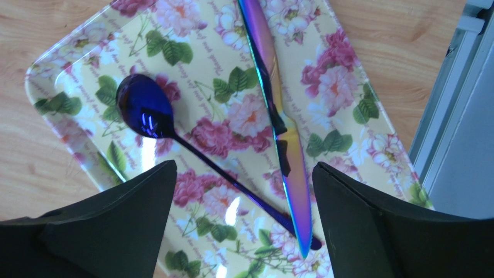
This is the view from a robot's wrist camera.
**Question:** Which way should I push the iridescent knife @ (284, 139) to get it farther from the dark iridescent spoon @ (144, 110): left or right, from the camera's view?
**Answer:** Right.

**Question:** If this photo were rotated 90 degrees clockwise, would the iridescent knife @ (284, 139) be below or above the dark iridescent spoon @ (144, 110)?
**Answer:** Below.

